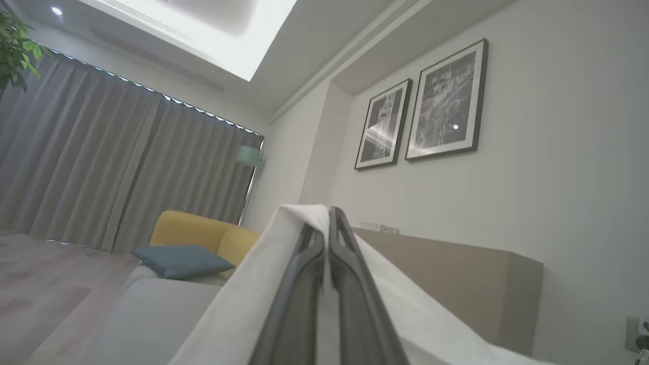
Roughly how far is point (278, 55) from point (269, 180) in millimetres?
1327

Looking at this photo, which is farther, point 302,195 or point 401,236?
point 302,195

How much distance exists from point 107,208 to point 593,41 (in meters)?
4.171

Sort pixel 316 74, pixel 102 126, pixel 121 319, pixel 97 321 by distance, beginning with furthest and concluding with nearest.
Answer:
pixel 102 126, pixel 316 74, pixel 97 321, pixel 121 319

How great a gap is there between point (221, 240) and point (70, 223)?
178.9cm

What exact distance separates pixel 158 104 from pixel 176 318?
3.243m

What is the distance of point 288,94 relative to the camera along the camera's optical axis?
10.112 feet

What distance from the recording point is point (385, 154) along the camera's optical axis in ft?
5.442

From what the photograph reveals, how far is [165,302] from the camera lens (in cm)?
104.2

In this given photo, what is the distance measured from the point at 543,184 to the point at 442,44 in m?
1.122

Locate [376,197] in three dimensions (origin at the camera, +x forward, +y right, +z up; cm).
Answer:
(163.6, 34.2, -2.2)

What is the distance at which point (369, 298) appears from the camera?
6.3 cm

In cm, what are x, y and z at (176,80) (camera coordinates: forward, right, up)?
(327.6, -199.9, 153.0)

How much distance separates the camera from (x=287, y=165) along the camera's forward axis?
2.552 metres

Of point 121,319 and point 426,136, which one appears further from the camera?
point 426,136

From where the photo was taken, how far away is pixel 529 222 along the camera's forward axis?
0.885 meters

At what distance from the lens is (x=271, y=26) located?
2127mm

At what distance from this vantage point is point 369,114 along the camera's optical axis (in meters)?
1.952

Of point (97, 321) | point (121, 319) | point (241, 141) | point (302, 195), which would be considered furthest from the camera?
point (241, 141)

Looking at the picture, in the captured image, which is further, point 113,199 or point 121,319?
point 113,199

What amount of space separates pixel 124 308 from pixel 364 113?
6.435ft

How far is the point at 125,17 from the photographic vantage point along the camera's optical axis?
92.43 inches

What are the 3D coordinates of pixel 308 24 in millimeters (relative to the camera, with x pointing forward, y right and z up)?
(2032, -137, 1413)
